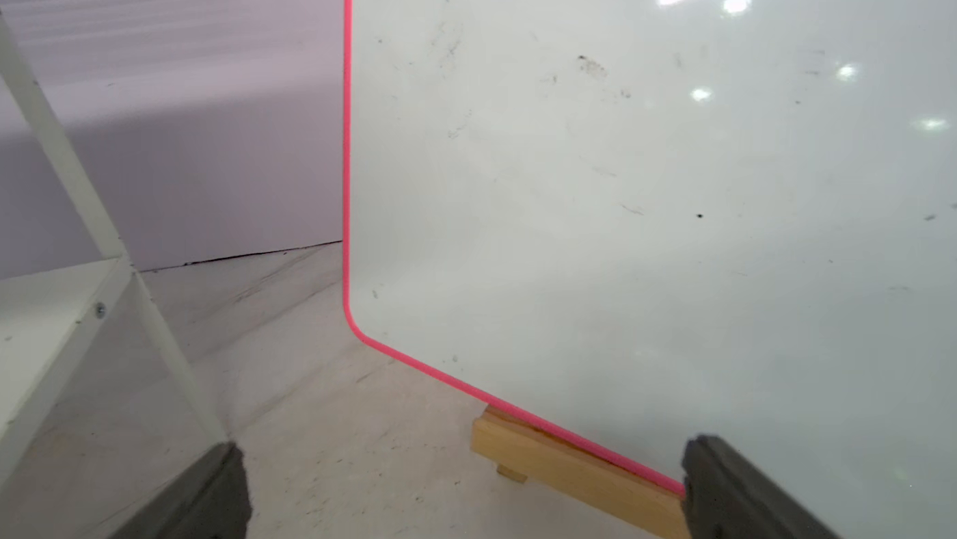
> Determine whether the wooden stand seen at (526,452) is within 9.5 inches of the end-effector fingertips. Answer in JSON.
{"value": true}
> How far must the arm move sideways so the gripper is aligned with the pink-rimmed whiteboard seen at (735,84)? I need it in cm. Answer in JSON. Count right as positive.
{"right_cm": 11.1}
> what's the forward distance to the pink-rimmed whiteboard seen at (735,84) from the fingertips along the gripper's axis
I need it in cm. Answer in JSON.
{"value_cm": 12.8}
